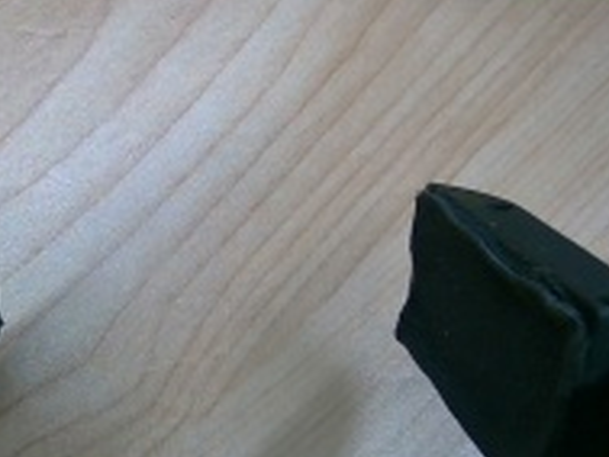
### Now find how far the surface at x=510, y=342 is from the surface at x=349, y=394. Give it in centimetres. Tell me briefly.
The distance separating the surface at x=349, y=394 and the surface at x=510, y=342 is roughly 4.0 cm.

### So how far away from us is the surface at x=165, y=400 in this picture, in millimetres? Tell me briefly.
From the viewpoint of this photo, the surface at x=165, y=400 is 108 mm away.

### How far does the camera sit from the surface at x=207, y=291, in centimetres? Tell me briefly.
The estimated depth of the surface at x=207, y=291 from the camera is 11.9 cm.

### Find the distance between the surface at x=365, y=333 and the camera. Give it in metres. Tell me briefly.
The distance between the lens and the surface at x=365, y=333 is 0.124 m.

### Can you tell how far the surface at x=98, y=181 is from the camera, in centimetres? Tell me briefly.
The range from the camera to the surface at x=98, y=181 is 12.3 cm.

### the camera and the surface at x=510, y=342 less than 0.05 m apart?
no

